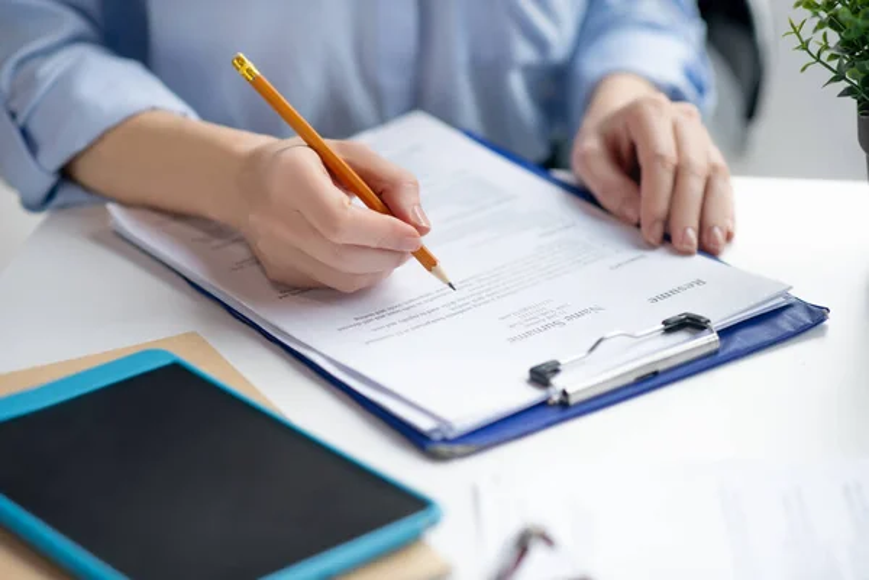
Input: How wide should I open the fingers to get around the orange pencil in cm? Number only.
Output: 0.7
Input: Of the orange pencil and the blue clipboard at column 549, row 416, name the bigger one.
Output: blue clipboard
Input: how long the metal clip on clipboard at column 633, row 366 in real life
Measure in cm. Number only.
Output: 9.2
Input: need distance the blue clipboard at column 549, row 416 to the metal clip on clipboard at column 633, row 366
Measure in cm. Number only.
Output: 5.5
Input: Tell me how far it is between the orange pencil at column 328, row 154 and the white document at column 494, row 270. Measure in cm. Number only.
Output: 11.5
